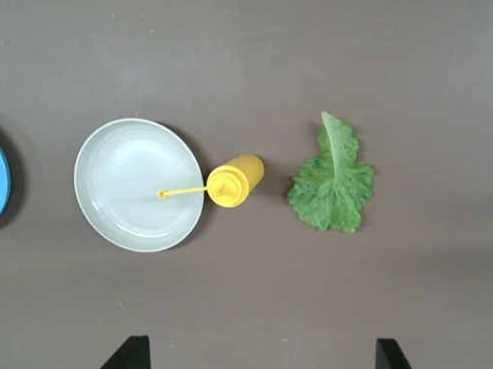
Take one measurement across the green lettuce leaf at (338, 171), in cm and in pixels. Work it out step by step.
Real size: about 13.9 cm
Endpoints: (315, 226), (354, 137)
Size in pixels = sqrt((354 - 315)^2 + (226 - 137)^2) = 97 px
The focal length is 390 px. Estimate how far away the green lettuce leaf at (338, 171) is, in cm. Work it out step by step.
Distance from the camera = focal length * real size / size in pixels = 390 * 13.9 / 97 = 55.9 cm
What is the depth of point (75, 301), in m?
0.645
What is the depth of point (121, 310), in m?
0.640
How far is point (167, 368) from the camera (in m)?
0.659
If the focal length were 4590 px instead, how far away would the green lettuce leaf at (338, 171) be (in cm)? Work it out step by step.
Distance from the camera = focal length * real size / size in pixels = 4590 * 13.9 / 97 = 657.7 cm
